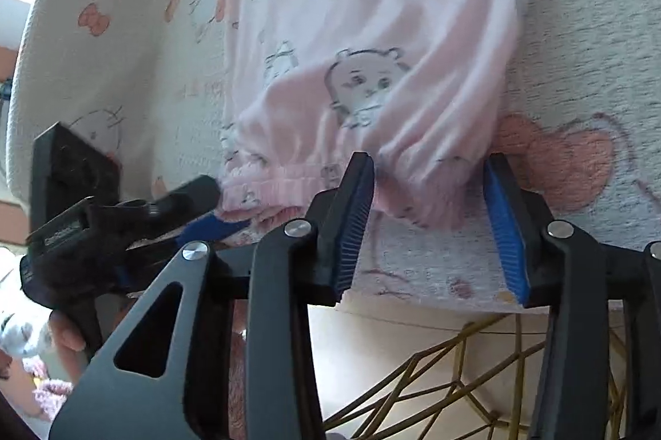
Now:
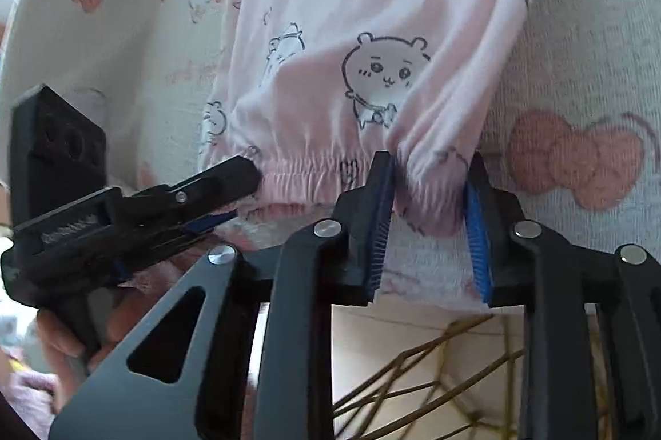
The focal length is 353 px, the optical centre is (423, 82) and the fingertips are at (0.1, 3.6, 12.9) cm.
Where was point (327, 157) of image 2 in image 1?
[315, 163]
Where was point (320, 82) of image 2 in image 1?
[309, 95]
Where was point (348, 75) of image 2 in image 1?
[333, 88]
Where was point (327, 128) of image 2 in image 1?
[315, 137]
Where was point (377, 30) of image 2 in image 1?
[358, 44]
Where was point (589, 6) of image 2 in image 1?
[558, 8]
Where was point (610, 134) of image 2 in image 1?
[582, 135]
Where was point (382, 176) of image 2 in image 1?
[358, 178]
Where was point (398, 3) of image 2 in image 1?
[377, 17]
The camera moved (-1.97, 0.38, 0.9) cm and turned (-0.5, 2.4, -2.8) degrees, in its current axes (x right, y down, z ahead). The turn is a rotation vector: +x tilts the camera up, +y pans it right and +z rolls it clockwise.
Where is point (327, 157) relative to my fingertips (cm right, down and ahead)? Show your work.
Match in image 1: (315, 163)
Lens distortion: too large to triangulate
Depth ≈ 15.3 cm
Right of the camera ≈ -4.3 cm
Down from the camera ≈ 3.4 cm
Offset = (right, down, depth) - fingertips = (-4.3, 3.4, 15.3) - (0.1, 3.6, 12.9) = (-4.4, -0.2, 2.4) cm
Between the fingers? no
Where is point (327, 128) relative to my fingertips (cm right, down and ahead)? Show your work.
Match in image 1: (315, 137)
Lens distortion: too large to triangulate
Depth ≈ 15.6 cm
Right of the camera ≈ -4.4 cm
Down from the camera ≈ 2.1 cm
Offset = (right, down, depth) - fingertips = (-4.4, 2.1, 15.6) - (0.1, 3.6, 12.9) = (-4.5, -1.5, 2.7) cm
Between the fingers? no
